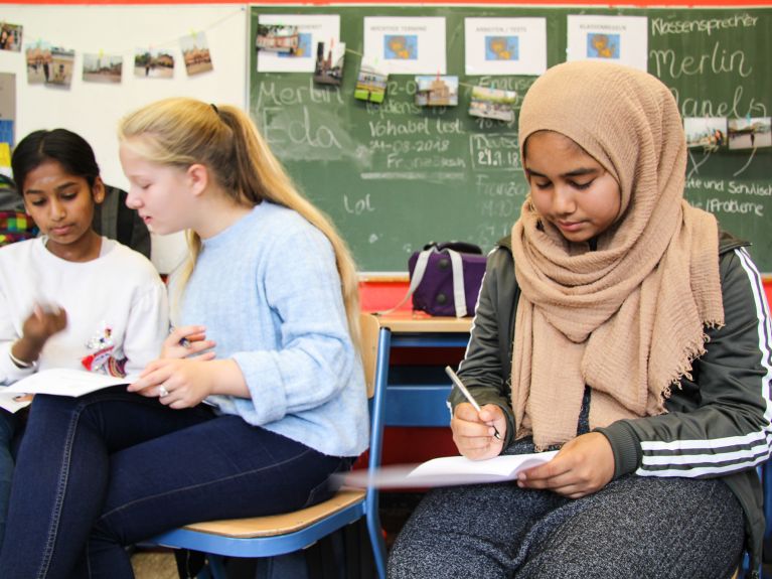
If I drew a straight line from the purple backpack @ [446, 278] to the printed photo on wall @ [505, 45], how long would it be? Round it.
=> 3ft
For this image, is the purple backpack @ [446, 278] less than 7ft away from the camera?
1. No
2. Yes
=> 1
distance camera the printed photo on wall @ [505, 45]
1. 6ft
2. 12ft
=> 2
